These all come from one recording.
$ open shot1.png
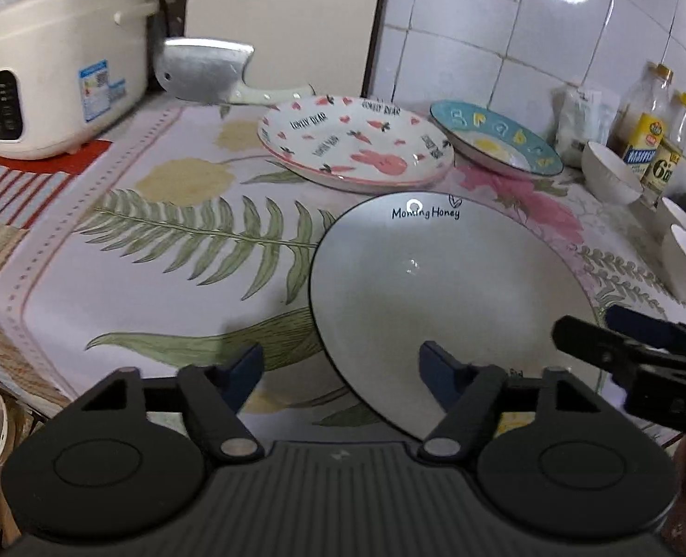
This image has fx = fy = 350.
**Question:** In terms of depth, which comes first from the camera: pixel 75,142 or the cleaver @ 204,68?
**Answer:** pixel 75,142

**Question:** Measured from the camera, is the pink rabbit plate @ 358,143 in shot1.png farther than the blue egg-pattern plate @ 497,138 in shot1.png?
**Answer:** no

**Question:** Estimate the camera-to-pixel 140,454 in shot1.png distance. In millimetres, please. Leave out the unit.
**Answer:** 53

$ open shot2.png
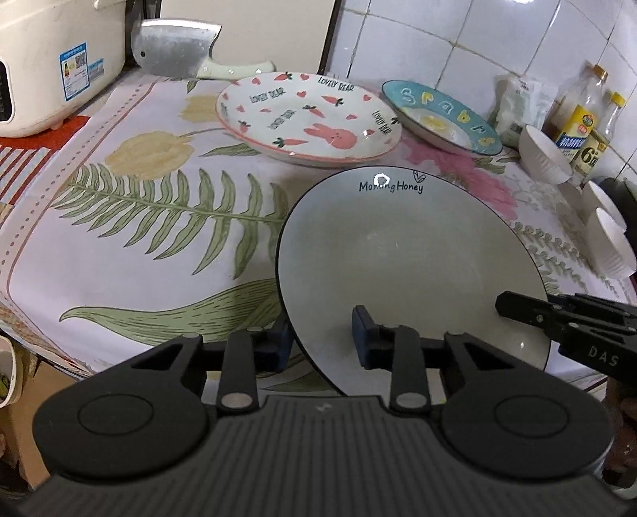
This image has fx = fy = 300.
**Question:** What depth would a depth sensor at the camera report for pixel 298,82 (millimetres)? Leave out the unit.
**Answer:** 359

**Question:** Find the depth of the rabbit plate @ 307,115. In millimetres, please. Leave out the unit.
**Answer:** 352

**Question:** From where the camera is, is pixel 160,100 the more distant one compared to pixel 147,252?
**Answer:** yes

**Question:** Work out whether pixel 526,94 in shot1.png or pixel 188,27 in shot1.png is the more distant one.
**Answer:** pixel 526,94 in shot1.png

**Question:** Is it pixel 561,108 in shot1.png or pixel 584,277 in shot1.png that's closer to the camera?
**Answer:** pixel 584,277 in shot1.png

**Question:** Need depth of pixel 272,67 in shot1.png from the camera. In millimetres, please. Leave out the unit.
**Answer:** 402

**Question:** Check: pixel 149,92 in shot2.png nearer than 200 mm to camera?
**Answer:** no

